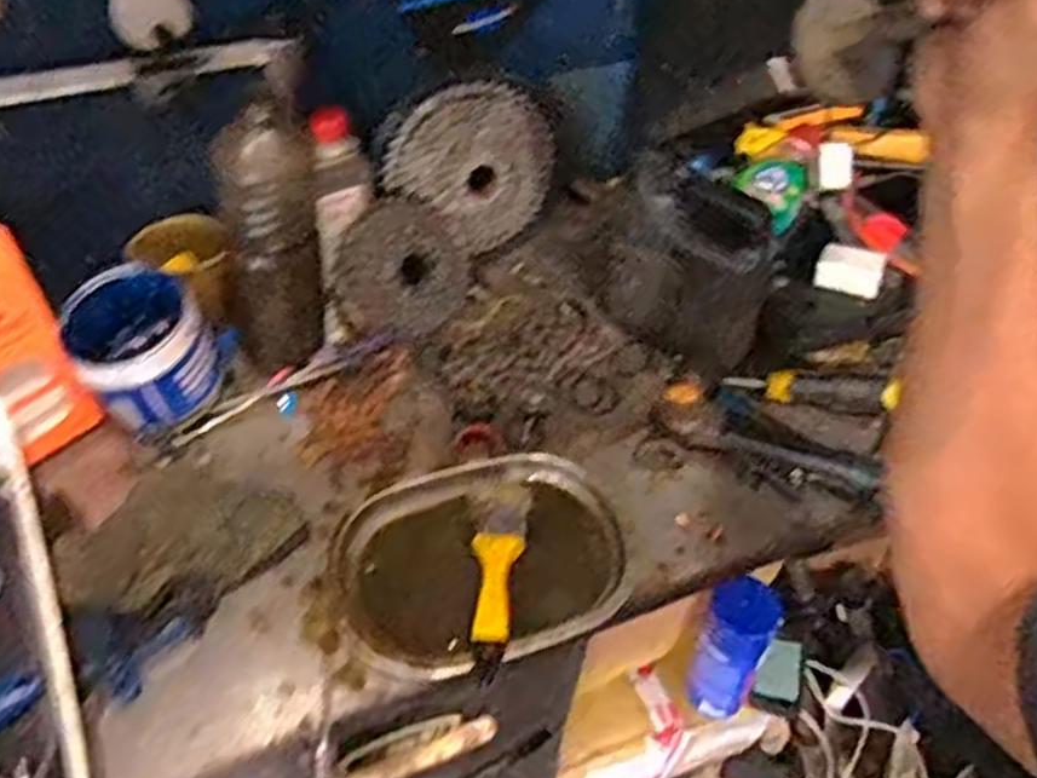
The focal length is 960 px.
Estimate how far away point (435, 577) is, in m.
0.69
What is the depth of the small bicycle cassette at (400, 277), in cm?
85.1
